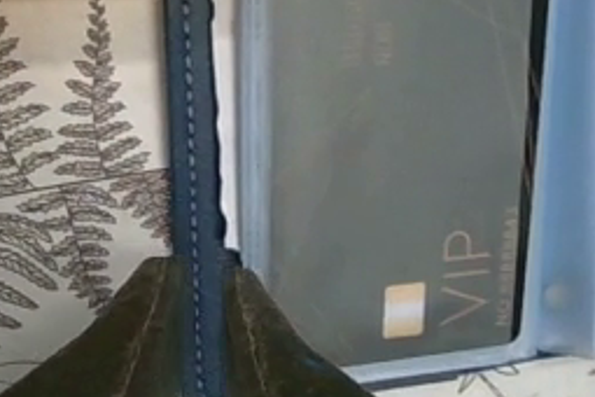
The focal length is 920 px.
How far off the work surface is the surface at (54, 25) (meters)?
It's 0.000m up.
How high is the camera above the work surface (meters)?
It's 0.161m up.
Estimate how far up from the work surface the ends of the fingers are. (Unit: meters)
The drop is 0.023m.
